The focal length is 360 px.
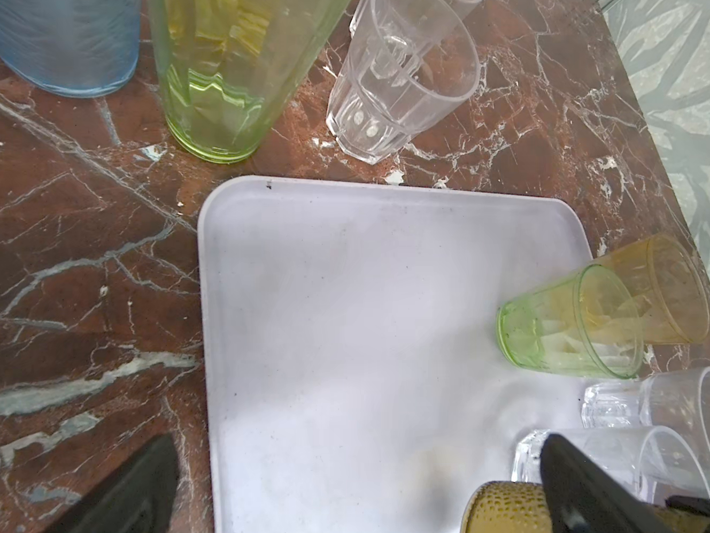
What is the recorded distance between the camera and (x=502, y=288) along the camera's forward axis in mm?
318

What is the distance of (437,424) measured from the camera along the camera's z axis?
251 mm

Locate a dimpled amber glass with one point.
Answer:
(500, 521)

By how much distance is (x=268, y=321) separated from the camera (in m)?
0.215

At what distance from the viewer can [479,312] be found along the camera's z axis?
0.297 m

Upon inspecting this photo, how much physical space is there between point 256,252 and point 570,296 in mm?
206

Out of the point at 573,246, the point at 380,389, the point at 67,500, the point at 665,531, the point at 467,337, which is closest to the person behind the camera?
the point at 665,531

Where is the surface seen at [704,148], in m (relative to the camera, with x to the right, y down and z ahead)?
(0.580, -0.183, 0.578)

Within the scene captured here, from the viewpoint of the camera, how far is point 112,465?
170mm

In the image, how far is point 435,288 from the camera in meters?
0.282

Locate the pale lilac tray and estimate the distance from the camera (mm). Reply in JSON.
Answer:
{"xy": [323, 321], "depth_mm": 232}

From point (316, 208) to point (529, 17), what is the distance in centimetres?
46.4

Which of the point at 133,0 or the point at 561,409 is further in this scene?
the point at 561,409

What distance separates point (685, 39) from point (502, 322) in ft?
2.169

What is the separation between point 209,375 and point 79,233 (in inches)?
3.75

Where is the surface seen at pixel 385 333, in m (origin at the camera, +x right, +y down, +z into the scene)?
(0.022, 0.043, 0.251)

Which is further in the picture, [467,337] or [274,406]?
[467,337]

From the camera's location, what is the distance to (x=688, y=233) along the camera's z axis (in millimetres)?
557

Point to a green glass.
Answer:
(567, 321)

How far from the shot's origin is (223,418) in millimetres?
192
